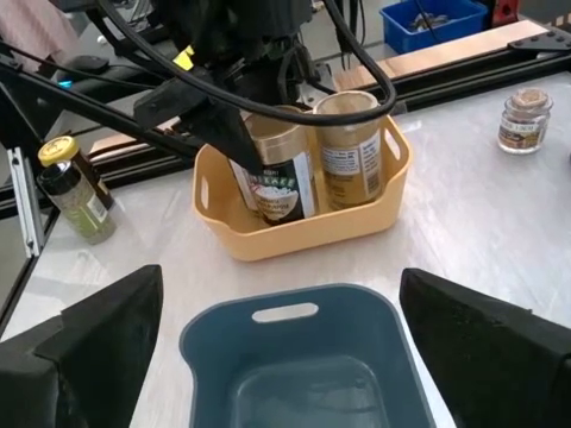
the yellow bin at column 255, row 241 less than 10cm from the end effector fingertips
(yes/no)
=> No.
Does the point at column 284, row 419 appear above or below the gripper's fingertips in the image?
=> Below.
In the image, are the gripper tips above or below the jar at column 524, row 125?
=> Below.
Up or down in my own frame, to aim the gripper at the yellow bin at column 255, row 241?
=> Down.
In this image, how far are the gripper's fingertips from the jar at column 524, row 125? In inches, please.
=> 15.9in.
